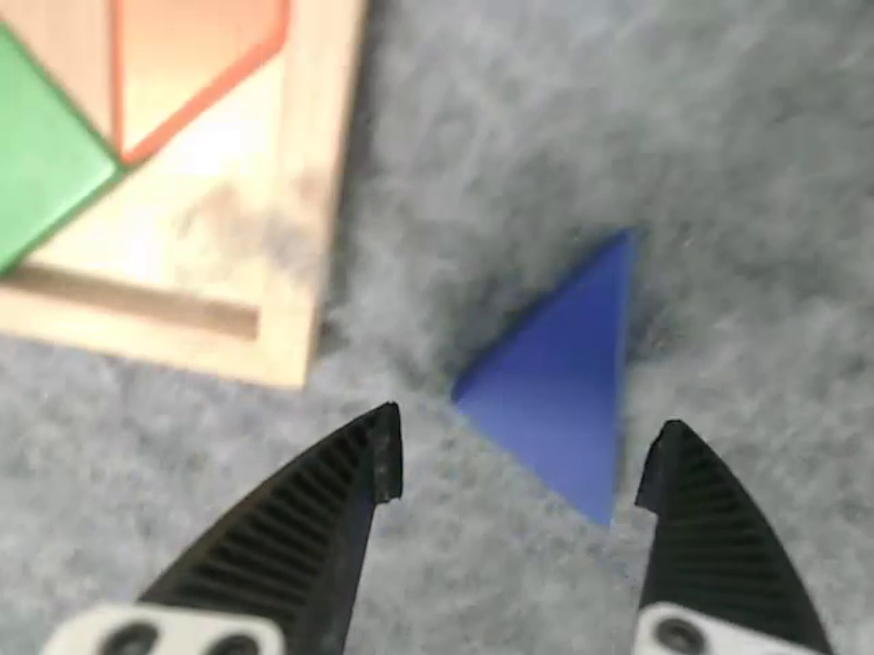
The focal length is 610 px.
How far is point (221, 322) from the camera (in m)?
0.122
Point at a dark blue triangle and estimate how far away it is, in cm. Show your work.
Pixel: (560, 375)
Edges: (468, 366), (620, 377)
Size in the image = sqrt((620 - 468)**2 + (377 - 366)**2) = 152 px
True size ~ 3.1 cm
Distance = focal length * true size / size in the image = 610 * 3.1 / 152 = 12.4 cm
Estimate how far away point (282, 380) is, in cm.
12.5
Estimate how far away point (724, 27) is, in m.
0.100
